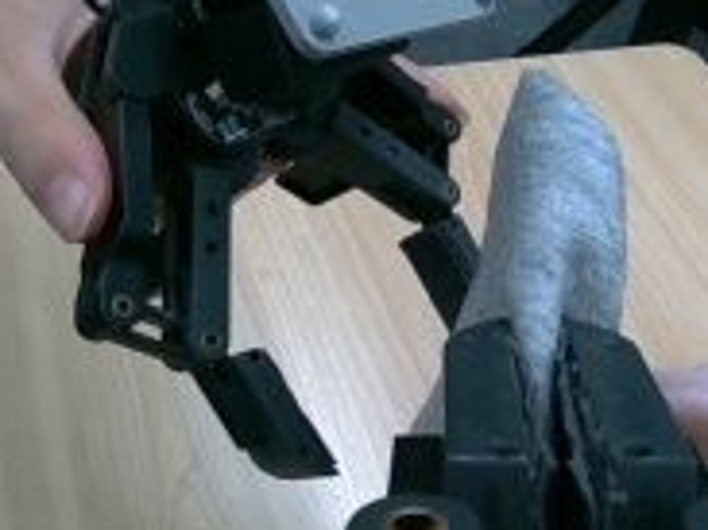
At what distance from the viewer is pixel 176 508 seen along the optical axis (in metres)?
0.393

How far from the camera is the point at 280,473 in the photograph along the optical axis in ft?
0.738

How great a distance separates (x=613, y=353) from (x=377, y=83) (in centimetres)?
17.6

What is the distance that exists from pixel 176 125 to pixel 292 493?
23.0 cm

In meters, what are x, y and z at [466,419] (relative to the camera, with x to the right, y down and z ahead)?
(0.011, 0.015, 0.082)

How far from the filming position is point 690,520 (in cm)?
6.5

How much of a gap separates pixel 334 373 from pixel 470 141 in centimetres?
21.5

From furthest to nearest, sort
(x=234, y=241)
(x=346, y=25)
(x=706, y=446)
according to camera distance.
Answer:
(x=234, y=241)
(x=706, y=446)
(x=346, y=25)

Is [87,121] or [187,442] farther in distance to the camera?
[187,442]

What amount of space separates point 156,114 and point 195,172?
0.016m

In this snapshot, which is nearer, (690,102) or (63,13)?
(63,13)

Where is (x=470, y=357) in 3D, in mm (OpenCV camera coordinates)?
(13, 11, 95)

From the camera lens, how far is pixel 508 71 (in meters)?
0.636

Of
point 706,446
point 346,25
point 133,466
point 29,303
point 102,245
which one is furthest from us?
point 29,303

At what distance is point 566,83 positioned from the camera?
2.092 ft

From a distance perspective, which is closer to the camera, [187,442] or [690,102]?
[187,442]

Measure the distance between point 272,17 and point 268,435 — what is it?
0.100m

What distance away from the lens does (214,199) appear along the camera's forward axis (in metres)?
0.222

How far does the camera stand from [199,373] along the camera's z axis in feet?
0.721

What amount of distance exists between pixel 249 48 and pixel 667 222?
41.6 cm

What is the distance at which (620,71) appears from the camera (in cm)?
65.5

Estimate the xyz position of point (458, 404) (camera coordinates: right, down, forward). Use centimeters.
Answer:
(1.1, 1.4, 8.5)

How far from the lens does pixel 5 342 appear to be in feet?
1.466
